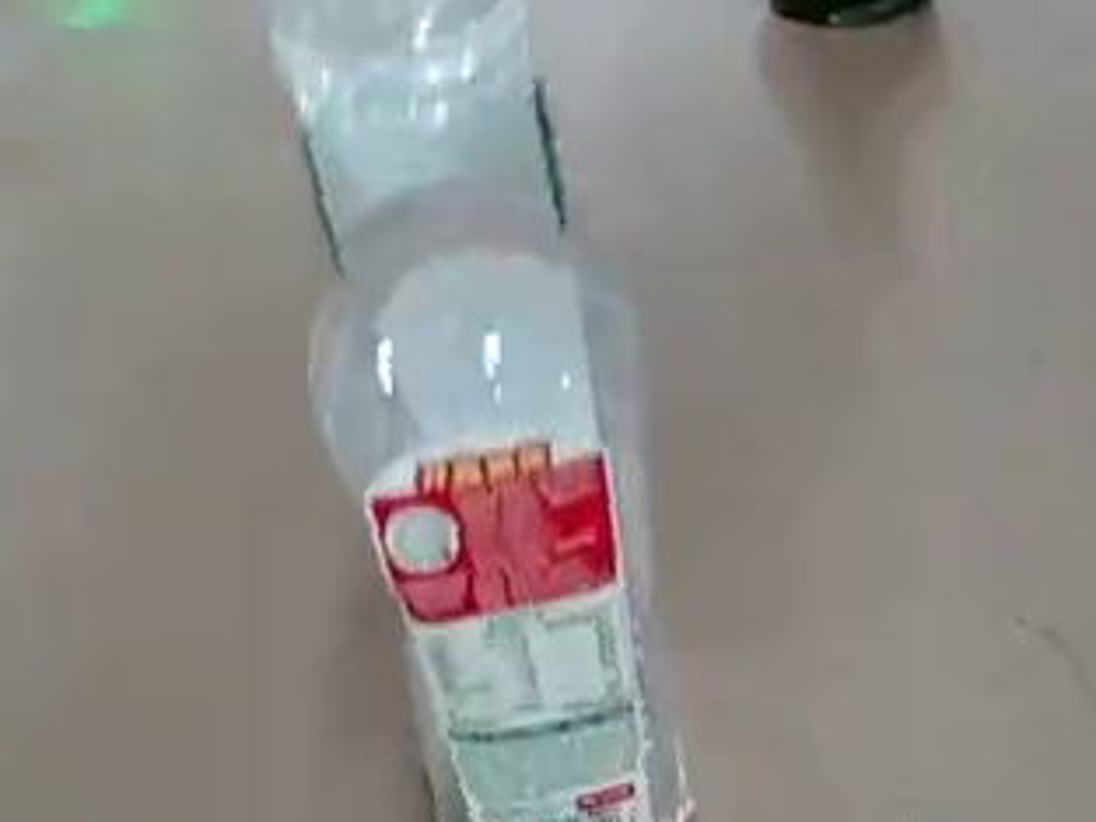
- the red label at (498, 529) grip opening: 4.1 centimeters.
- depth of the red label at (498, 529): 23.4 centimeters.
